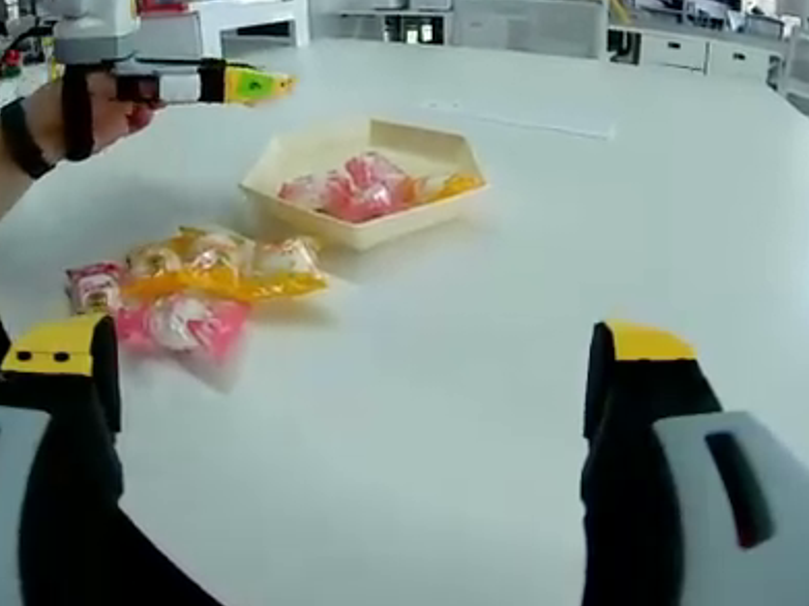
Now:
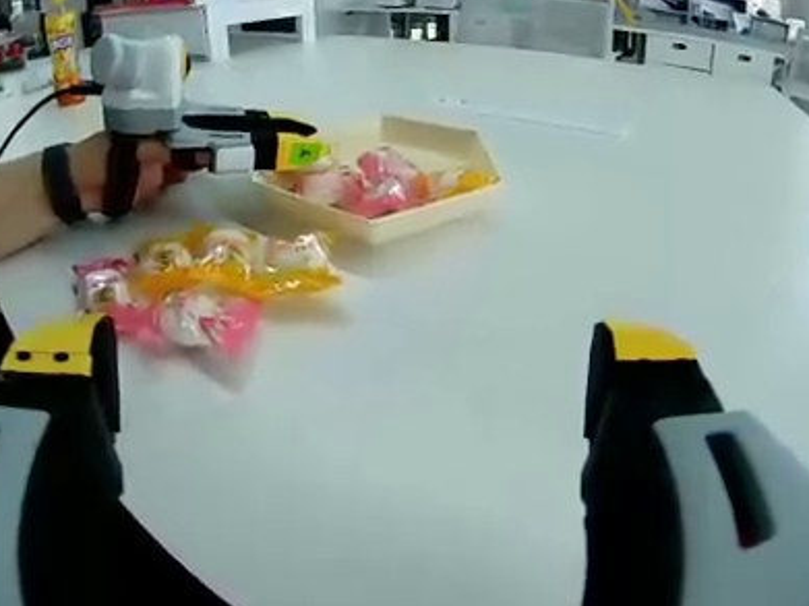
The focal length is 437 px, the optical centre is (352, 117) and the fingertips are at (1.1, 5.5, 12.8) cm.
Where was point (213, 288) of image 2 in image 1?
[202, 292]
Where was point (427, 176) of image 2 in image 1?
[414, 181]
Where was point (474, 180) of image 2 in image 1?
[461, 184]
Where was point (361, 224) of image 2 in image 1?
[346, 229]
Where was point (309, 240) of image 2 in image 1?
[295, 245]
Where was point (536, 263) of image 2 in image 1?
[524, 265]
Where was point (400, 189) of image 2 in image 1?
[386, 193]
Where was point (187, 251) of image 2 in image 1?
[176, 255]
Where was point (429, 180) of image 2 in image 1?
[416, 185]
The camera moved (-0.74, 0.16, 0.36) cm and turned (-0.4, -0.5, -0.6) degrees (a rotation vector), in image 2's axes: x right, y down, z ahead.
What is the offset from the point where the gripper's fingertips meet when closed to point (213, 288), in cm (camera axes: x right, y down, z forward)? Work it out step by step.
In image 1: (202, 292)
Lens distortion: too large to triangulate
Depth ≈ 23.2 cm
Right of the camera ≈ -8.1 cm
Down from the camera ≈ 10.0 cm
Offset = (right, down, depth) − fingertips = (-8.1, 10.0, 23.2) − (1.1, 5.5, 12.8) = (-9.2, 4.5, 10.4) cm
If I closed now, would that point be between the fingertips? no
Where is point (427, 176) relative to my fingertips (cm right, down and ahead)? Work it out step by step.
In image 1: (414, 181)
Lens distortion: small
With the camera's turn undone = (414, 181) rotated by (0.4, 0.5, 0.6) degrees = (417, 179)
Disparity in x = 417 − 427 = -10 px
Pixels from centre = 417 − 352 = 65 px
Depth = (focal length × move right − pixels from centre × move ahead) / disparity = (437 × (-0.74) − 65 × 0.36) / (-10) = (-323.38 − 23.4) / (-10) = -346.78 / (-10) = 34.7 cm
Right of the camera = (x − centre x) × depth / focal length = (427 − 352) × 34.7 / 437 = 6.0 cm
Down from the camera = (y − centre y) × depth / focal length = (176 − 117) × 34.7 / 437 = 4.7 cm
Offset = (right, down, depth) − fingertips = (6.0, 4.7, 34.7) − (1.1, 5.5, 12.8) = (4.9, -0.8, 21.9) cm
If I closed now, would that point be between the fingertips? no
